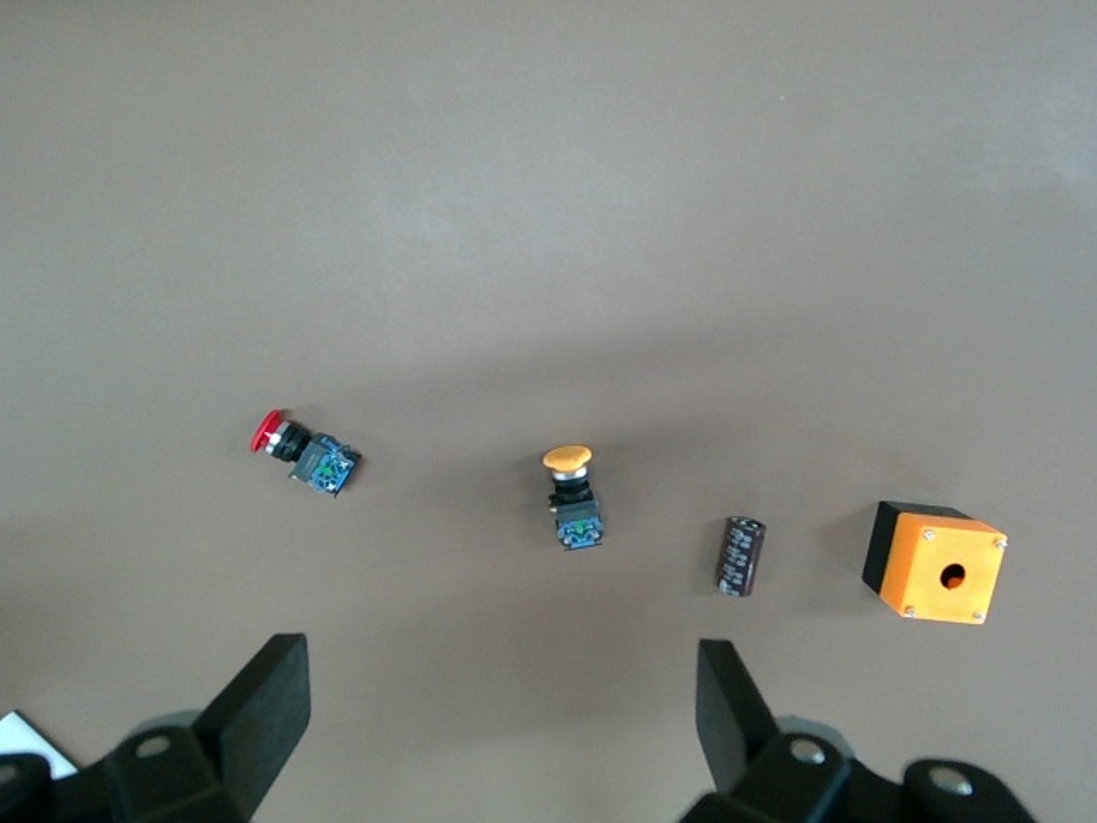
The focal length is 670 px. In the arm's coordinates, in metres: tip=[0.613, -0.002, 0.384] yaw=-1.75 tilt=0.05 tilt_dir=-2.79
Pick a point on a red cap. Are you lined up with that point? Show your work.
Red cap: at (271, 420)
Spot straight below the gripper: (521, 411)
Gap right in the picture ≈ -0.194 m
Gap up in the picture ≈ -0.001 m
Picture right, in the arm's axes = (cos(yaw), sin(yaw)) = (cos(-1.75), sin(-1.75)) = (-0.178, -0.984)
Picture up, in the arm's axes = (-sin(yaw), cos(yaw)) = (0.984, -0.178)
Move = gap right × picture right + gap up × picture up = -0.194 × (-0.178, -0.984) + (-0.001) × (0.984, -0.178) = (0.034, 0.191) m
New position = tip + move = (0.613, -0.002) + (0.034, 0.191) = (0.647, 0.189) m
Length of the move = √(0.034² + 0.191²) = 0.194 m
Lined up (within 0.02 m)? 0.194 ≥ 0.02, so no
